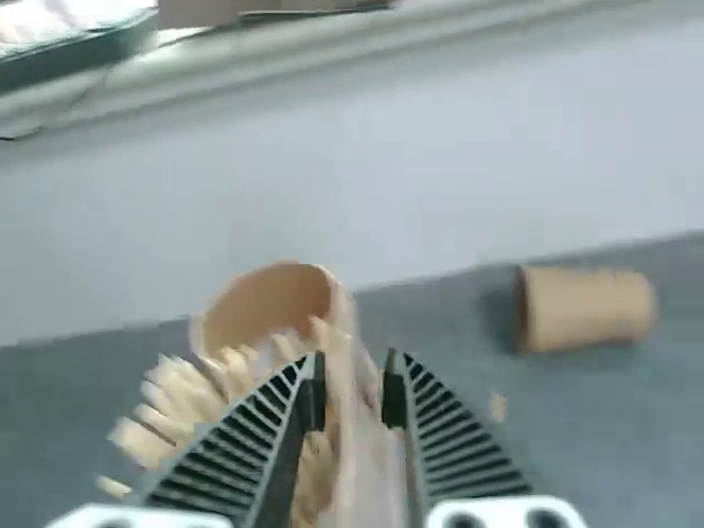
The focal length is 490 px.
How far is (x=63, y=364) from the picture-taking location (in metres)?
0.569

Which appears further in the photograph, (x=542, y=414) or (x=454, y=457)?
(x=542, y=414)

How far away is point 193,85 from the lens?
394mm

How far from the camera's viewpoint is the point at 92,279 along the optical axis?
550 mm

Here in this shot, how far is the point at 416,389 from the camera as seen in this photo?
111 millimetres

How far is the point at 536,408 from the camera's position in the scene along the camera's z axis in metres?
0.381

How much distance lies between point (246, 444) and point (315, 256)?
0.423 metres

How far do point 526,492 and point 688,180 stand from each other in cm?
46.0

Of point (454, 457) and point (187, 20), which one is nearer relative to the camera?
point (454, 457)

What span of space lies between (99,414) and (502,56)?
1.604 feet

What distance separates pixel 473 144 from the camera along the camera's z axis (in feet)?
1.409

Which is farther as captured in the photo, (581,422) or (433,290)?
(433,290)

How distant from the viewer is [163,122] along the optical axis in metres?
0.428

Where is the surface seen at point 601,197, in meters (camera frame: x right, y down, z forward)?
(0.215, -0.062, 0.457)

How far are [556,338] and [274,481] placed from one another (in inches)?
13.91

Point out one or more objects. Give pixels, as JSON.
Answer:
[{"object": "cup", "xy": [268, 308]}]

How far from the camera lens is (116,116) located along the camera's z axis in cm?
42.7

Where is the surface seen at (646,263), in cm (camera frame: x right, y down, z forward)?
(26.6, -0.1, 47.4)
